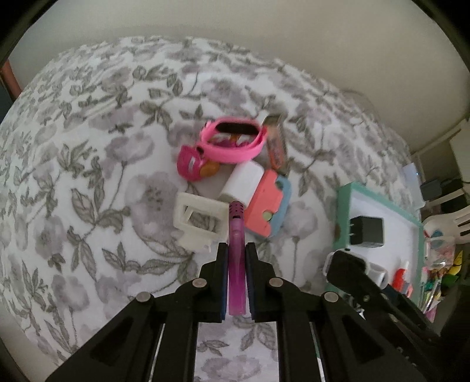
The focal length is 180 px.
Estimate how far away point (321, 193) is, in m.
0.221
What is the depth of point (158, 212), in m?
0.175
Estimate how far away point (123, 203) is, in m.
0.169
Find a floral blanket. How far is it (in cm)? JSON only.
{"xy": [93, 135], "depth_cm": 17.8}
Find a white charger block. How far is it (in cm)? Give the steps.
Pixel: (242, 183)
Endpoints: (229, 177), (255, 190)
Span in pixels = sqrt((255 - 229)^2 + (190 - 177)^2) = 29 px
Actual span: about 2.6 cm
Depth = focal length * actual span / span in pixels = 180 * 2.6 / 29 = 16.1 cm
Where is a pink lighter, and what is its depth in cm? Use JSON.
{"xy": [237, 297], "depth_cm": 10.1}
